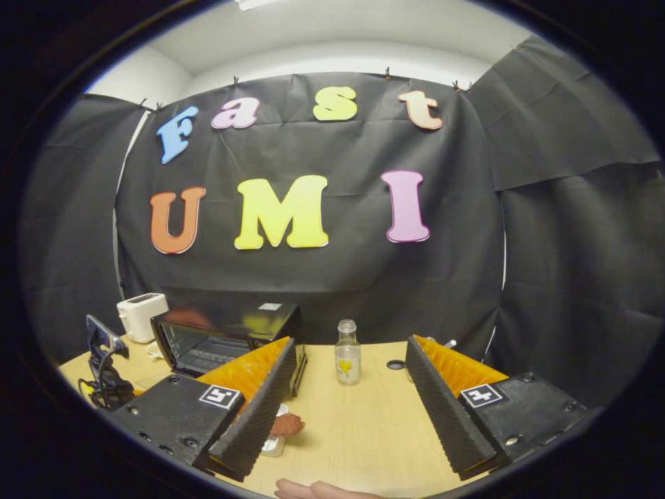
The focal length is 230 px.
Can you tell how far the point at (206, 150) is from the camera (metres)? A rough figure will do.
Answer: 0.79 meters
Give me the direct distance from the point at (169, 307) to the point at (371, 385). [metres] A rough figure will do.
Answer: 0.88 meters
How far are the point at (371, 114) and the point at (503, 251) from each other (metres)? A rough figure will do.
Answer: 0.89 meters
